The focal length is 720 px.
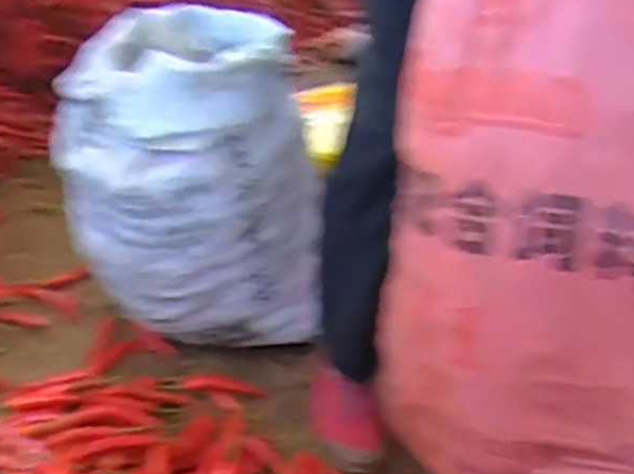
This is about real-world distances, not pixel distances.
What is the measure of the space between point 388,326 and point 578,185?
0.297 m

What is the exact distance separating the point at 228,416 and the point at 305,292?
20.4 cm

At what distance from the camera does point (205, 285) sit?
3.379ft

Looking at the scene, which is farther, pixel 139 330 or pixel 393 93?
pixel 139 330

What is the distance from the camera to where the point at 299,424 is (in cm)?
105.3

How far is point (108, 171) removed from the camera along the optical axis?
3.037 feet

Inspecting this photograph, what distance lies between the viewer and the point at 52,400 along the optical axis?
36.58 inches

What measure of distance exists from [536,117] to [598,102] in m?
0.065

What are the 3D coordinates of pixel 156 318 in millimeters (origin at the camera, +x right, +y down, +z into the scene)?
(-234, 119, 1062)

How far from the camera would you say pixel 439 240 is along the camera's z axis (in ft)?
2.287

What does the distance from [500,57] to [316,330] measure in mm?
577

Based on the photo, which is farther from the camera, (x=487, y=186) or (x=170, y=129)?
(x=170, y=129)

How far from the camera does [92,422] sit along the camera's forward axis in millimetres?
879

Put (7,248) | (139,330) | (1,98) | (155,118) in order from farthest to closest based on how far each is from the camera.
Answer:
(1,98) → (7,248) → (139,330) → (155,118)

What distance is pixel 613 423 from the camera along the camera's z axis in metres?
0.674

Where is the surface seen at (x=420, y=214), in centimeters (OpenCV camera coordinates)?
(10.3, -2.2, 72.1)

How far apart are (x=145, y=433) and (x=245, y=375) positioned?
27.5cm

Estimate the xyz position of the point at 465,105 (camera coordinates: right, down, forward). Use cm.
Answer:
(13.2, -11.7, 64.0)

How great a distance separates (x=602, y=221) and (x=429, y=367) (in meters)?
0.252

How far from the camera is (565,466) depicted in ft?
2.311

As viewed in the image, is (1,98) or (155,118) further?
(1,98)

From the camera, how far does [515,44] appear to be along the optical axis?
1.864ft

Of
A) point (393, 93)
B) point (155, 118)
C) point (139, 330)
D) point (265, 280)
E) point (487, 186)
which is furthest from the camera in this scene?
point (139, 330)
